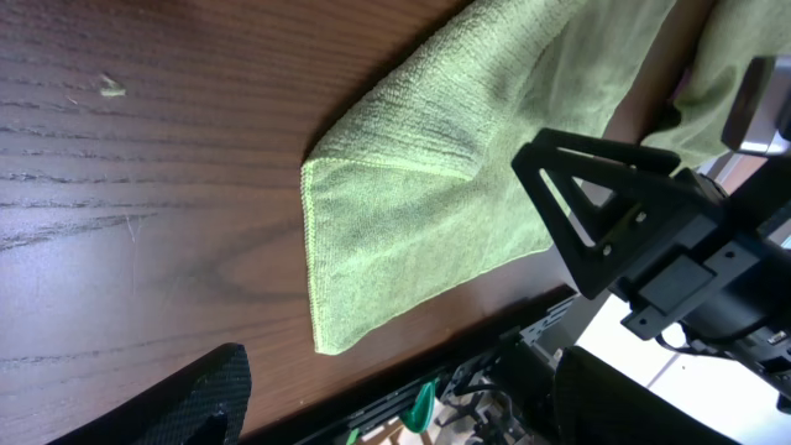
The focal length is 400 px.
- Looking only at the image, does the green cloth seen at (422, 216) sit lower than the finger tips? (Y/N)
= N
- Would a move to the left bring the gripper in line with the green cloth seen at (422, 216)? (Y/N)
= N
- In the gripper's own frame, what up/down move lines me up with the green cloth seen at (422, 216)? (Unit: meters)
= 0.040 down
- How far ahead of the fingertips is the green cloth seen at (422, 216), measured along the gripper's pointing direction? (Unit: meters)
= 0.168
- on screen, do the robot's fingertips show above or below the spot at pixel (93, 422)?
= above
